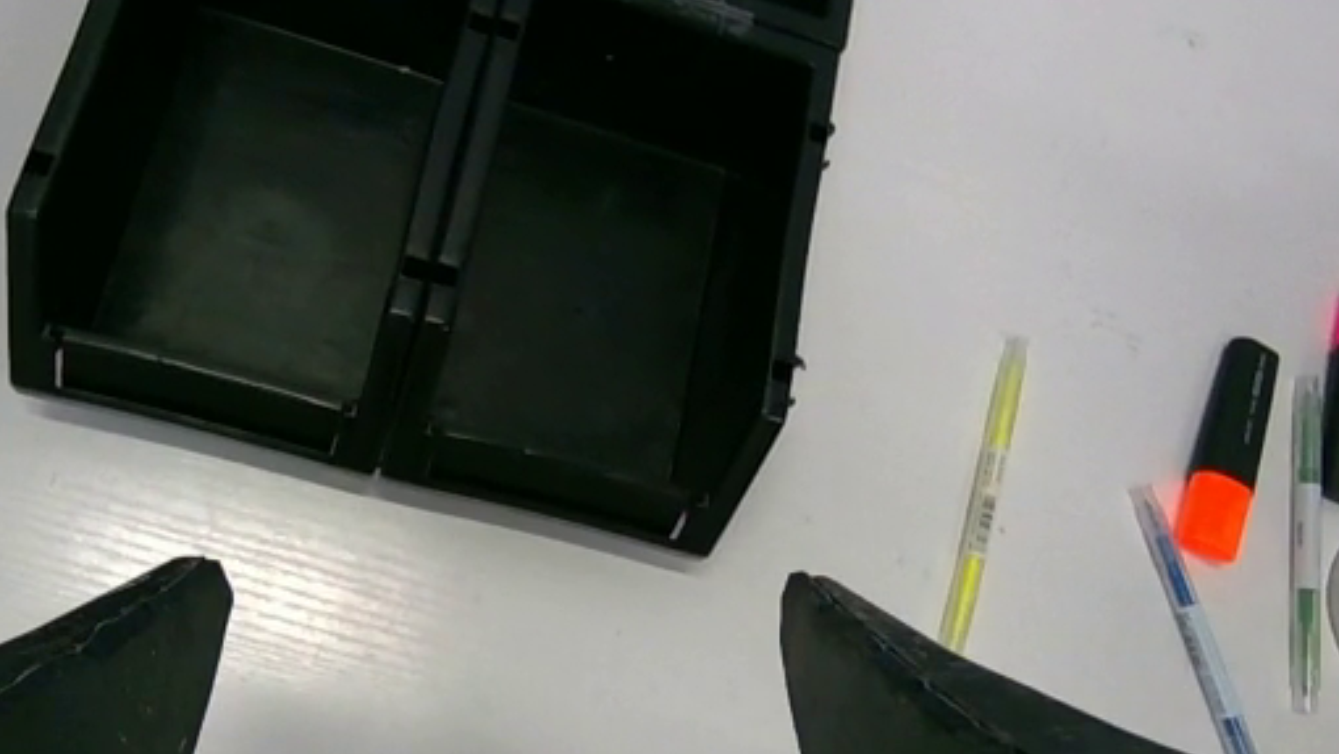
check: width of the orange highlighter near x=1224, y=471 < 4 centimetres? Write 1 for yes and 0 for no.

1

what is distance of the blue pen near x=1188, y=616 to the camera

43.2 centimetres

